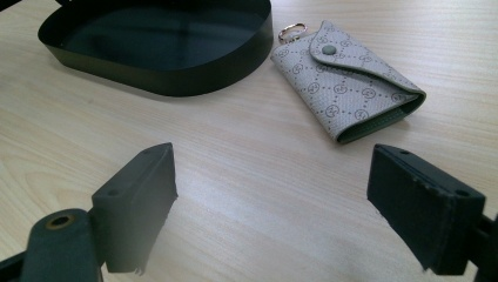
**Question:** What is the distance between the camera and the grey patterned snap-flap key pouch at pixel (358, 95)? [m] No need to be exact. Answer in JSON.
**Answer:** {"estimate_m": 0.17}

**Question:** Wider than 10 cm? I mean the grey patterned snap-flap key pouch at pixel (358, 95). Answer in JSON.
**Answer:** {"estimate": false}

